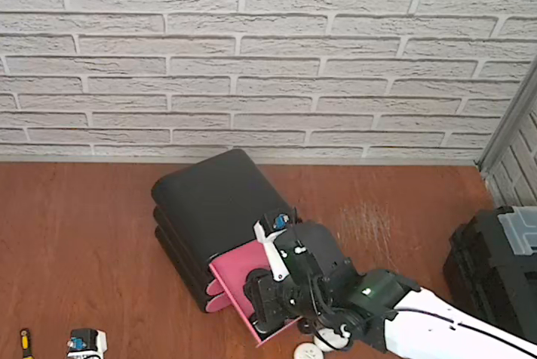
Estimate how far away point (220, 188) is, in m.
0.965
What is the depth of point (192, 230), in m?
0.910
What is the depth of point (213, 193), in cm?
96.6
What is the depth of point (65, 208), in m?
1.147
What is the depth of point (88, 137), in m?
1.220
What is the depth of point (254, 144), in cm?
123.5
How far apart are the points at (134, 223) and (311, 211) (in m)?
0.367
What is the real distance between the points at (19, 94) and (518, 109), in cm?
102.5
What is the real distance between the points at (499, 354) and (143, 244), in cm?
71.1
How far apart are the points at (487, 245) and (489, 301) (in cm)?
9.1
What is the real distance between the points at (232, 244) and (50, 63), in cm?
53.0
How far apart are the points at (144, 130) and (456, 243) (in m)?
0.668
